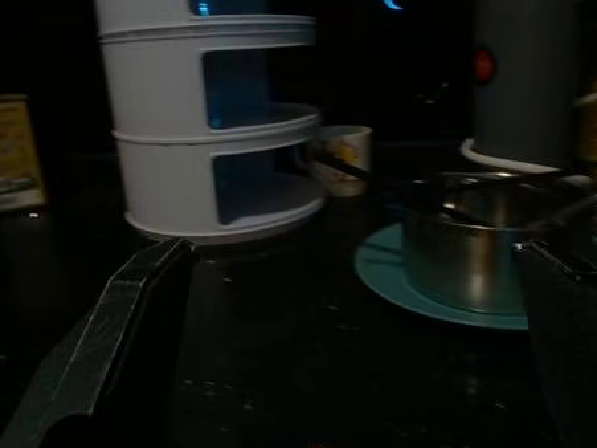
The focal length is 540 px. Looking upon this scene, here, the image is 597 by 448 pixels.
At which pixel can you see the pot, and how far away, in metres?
(482, 245), 0.366 metres

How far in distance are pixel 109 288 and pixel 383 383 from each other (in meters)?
0.261

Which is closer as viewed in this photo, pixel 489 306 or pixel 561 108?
pixel 489 306

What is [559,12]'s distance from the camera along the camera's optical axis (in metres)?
0.543

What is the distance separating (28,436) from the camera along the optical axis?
2.47 inches

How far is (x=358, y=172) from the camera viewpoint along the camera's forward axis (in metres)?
0.639

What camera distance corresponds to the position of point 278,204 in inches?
23.53

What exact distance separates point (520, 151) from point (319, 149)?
23.3 centimetres

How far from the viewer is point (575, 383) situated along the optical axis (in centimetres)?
8.1

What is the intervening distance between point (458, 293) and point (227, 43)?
0.977ft

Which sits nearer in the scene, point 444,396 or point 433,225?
point 444,396

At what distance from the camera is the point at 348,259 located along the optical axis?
1.610 feet

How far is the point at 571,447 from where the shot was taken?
0.082 m

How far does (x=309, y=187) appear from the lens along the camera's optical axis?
25.48 inches

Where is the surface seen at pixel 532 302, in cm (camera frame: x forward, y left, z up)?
(9.8, -4.3, -1.4)

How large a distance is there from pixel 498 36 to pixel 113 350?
598mm

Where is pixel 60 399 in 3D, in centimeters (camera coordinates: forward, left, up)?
(6.6, 2.8, -2.1)

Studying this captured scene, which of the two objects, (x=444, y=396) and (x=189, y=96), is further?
(x=189, y=96)
